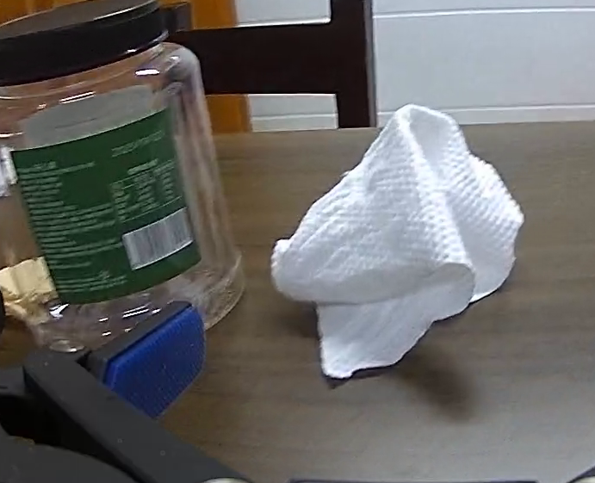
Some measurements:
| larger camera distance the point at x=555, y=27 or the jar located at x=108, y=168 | the point at x=555, y=27 |
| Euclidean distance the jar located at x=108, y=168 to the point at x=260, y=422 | 0.124 meters |
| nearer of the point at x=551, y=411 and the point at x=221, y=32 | the point at x=551, y=411 |
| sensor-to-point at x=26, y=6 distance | 1.847 meters |
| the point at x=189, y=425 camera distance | 0.268 meters |
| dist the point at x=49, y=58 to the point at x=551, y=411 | 0.246 meters |
